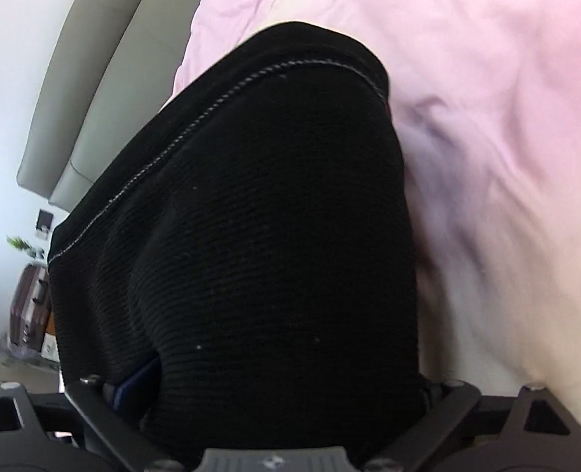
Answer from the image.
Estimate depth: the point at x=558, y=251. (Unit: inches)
3.9 in
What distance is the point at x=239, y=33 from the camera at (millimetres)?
504 mm
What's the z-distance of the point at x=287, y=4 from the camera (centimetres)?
36.9 cm
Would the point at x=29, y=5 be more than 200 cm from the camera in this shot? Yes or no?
No
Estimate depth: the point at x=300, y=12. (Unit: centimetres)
32.1 cm
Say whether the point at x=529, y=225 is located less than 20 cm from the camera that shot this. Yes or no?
Yes
